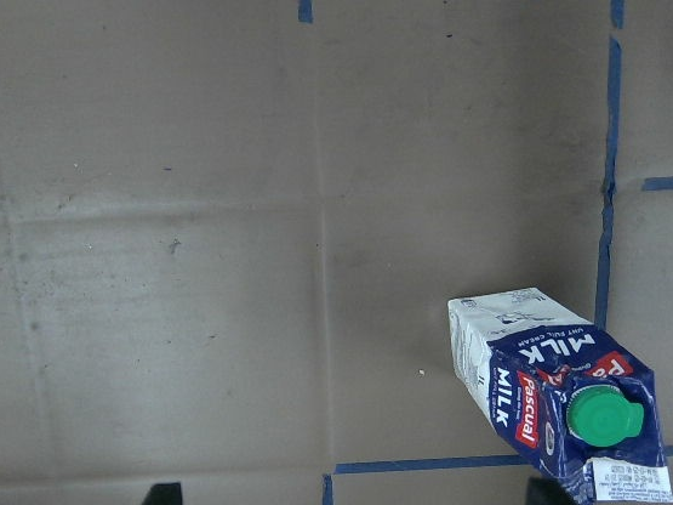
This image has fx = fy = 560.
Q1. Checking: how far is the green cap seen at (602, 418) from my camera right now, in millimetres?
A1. Estimated at 291 mm.

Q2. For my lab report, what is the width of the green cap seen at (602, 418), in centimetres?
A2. Best guess: 3.8 cm.

